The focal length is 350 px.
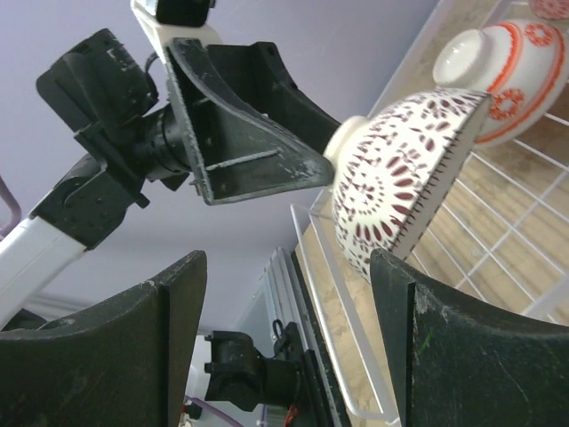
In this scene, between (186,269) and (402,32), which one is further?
(402,32)

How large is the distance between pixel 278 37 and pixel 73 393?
56.7 cm

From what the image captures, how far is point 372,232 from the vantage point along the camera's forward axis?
152mm

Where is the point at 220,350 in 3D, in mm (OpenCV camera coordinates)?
(-93, 178, 467)

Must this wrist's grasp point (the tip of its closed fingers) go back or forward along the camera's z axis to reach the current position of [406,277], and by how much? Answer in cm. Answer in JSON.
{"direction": "back", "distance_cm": 4.4}

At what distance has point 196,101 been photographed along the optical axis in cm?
20.9

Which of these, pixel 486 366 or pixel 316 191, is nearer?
pixel 486 366

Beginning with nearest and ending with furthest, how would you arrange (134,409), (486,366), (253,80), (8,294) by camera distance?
(486,366) → (134,409) → (253,80) → (8,294)

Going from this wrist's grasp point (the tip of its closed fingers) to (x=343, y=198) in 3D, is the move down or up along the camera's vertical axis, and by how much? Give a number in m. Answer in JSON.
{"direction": "up", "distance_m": 0.025}

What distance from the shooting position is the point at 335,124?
0.768 feet

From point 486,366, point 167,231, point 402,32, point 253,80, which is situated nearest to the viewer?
point 486,366

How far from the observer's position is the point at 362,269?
0.560 ft

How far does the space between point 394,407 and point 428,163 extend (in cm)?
18.7

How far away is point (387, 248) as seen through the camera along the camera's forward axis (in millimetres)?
148

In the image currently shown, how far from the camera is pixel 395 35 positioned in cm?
56.0

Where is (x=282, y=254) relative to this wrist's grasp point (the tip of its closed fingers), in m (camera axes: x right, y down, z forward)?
(-0.016, 0.061, 0.587)

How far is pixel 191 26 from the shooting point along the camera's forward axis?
0.236 meters

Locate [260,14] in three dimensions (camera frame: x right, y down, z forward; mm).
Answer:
(-44, -303, 515)

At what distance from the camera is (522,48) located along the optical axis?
261 millimetres

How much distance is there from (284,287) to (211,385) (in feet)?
0.879

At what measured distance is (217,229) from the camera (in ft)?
2.278

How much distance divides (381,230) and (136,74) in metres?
0.224

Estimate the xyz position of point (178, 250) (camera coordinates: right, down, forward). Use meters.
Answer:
(-0.226, 0.065, 0.703)

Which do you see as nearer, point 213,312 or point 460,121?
point 460,121

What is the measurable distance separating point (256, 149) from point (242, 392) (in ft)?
1.223

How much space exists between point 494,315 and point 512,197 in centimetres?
29.6

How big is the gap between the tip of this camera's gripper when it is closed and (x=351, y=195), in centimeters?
4.0
